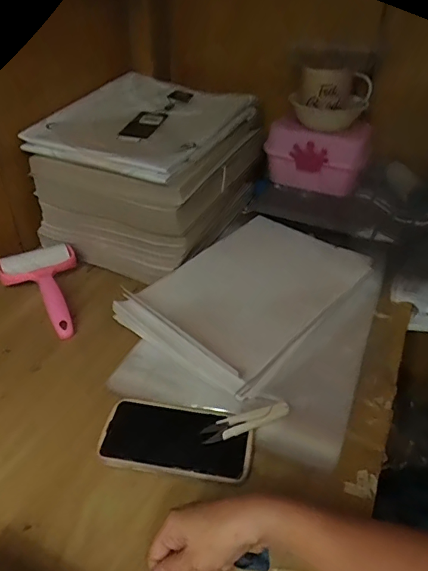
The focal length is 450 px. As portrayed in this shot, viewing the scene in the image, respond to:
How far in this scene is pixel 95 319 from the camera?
2.098 feet

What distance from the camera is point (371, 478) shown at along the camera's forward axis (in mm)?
467

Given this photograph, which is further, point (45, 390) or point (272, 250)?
point (272, 250)

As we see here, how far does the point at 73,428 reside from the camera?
515mm

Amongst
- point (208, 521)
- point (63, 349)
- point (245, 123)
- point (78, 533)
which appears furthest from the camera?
point (245, 123)

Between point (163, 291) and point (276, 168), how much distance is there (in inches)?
13.60

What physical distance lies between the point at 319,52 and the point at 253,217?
310 millimetres

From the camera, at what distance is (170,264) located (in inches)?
27.39

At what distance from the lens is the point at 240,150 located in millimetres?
870

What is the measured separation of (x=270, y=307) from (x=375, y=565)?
0.383m

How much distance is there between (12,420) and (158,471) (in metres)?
0.190

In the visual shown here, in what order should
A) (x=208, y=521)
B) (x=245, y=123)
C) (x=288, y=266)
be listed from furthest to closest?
(x=245, y=123), (x=288, y=266), (x=208, y=521)

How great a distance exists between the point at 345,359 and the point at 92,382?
322 mm

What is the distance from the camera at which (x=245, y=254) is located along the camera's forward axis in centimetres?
74.3

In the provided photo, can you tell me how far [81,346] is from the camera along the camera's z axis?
60.4cm

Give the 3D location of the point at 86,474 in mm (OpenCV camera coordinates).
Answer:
(-131, 195, 467)

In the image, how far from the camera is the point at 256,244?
2.516 ft

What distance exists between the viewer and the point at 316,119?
0.780 metres

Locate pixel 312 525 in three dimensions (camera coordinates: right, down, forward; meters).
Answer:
(0.073, 0.178, 0.337)

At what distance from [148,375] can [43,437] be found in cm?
13.6

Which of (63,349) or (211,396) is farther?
(63,349)

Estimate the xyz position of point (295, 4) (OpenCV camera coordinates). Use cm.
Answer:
(14.4, -49.8, 80.6)
